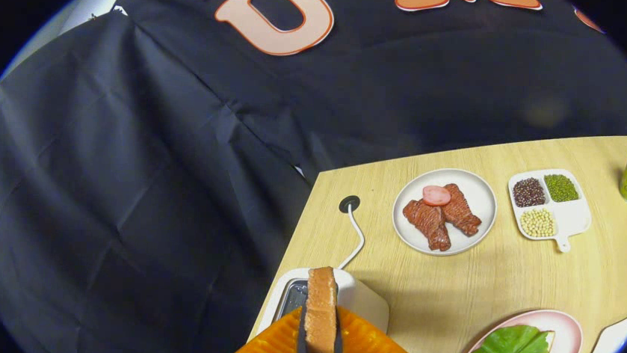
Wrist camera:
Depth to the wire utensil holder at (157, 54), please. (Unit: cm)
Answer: No wire utensil holder in view.
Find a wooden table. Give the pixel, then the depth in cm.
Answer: (493, 282), 27.1 centimetres
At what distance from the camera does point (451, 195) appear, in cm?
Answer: 42.6 centimetres.
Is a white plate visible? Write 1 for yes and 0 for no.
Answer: 1
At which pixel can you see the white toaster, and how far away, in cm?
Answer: (368, 301), 26.1 centimetres
